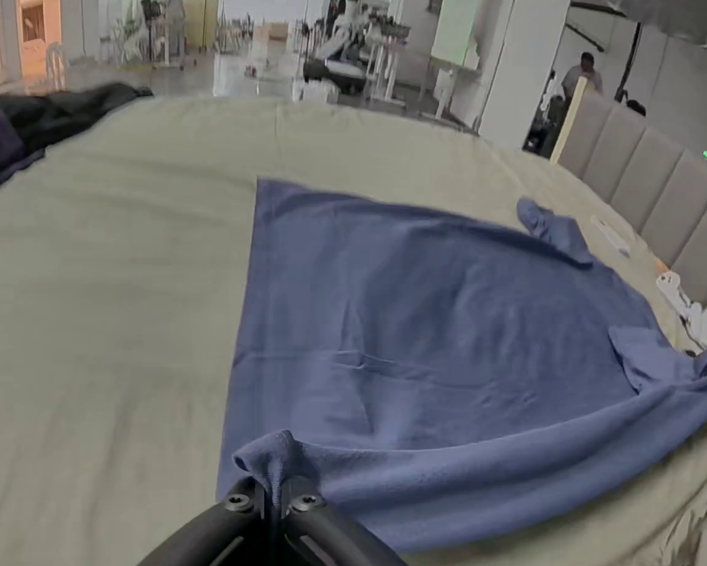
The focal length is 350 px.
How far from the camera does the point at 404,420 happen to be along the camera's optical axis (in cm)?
23.8

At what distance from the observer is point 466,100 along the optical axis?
12.234 ft

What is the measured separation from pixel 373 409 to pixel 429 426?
0.044m

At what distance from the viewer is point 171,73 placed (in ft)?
12.687

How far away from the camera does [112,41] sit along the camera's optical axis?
4260mm

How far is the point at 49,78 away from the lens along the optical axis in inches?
141.27

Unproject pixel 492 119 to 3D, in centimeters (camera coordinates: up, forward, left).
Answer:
(162.0, 319.8, -144.5)

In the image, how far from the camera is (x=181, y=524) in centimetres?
14.0

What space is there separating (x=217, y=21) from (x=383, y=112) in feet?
14.134

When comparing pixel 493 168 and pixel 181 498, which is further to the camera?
pixel 493 168

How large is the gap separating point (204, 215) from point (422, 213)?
0.285 meters

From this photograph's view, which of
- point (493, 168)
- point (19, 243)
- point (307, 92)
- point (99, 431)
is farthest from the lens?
point (307, 92)

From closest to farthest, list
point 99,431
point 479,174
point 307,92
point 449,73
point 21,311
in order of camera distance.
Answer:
point 99,431
point 21,311
point 479,174
point 307,92
point 449,73

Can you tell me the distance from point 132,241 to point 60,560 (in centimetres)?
29.5

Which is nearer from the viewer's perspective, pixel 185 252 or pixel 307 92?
pixel 185 252

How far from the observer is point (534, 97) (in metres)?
2.479

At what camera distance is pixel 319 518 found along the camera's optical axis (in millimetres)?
74

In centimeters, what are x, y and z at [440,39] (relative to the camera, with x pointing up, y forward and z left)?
(298.7, 370.9, -122.2)

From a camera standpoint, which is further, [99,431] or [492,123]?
[492,123]

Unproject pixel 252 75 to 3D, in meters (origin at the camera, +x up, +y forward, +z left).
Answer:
(2.786, 4.054, 1.174)

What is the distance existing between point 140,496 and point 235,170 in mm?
443

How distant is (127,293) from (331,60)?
414.9 centimetres

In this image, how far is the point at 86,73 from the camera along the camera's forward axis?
384.4cm
